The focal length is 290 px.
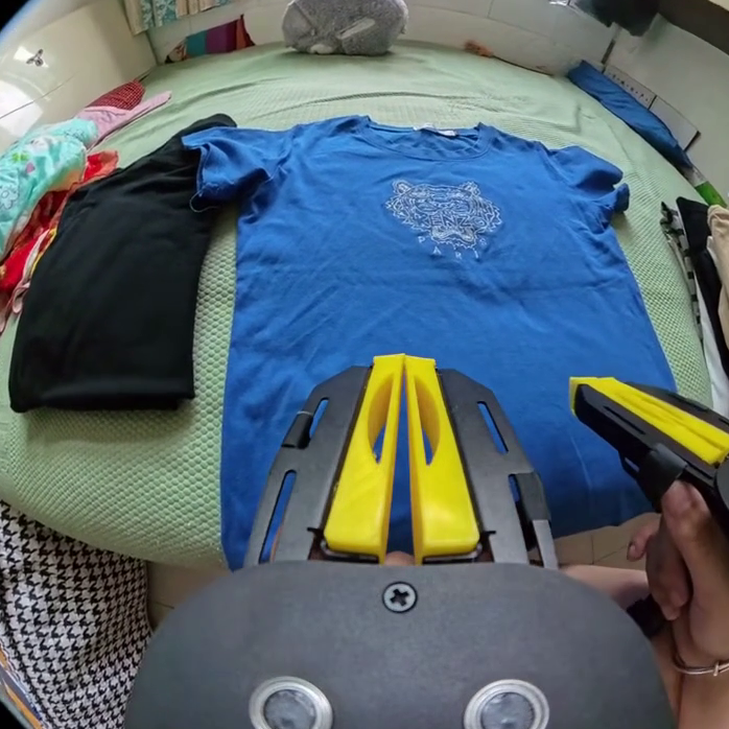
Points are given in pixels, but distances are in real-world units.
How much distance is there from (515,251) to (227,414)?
30.4 centimetres

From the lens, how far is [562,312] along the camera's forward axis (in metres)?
0.235

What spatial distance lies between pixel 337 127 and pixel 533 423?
17.22 inches

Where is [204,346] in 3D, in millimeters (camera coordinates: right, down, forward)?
(-140, -16, 238)

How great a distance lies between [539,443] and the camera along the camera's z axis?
195 mm

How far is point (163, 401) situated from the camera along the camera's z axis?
20.8 centimetres

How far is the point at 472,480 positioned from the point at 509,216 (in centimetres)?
31.6

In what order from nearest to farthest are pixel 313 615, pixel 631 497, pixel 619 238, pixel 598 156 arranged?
pixel 313 615 → pixel 631 497 → pixel 619 238 → pixel 598 156

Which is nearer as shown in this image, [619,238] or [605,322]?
[605,322]

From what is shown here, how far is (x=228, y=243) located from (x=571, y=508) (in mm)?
400

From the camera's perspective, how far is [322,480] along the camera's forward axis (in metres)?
0.075

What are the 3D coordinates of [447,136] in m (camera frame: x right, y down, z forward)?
(0.107, -0.329, 0.336)

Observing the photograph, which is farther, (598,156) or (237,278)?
(598,156)

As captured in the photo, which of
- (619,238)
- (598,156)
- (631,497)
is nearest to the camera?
(631,497)

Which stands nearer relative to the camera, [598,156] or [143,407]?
[143,407]

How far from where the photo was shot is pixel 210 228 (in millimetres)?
251

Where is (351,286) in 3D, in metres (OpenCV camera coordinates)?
(-0.012, -0.067, 0.250)

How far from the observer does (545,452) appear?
0.633ft

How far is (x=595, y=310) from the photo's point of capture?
0.764 feet

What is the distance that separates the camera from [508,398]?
20.9 centimetres

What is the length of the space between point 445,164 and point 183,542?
0.491 metres

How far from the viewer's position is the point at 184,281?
230 mm
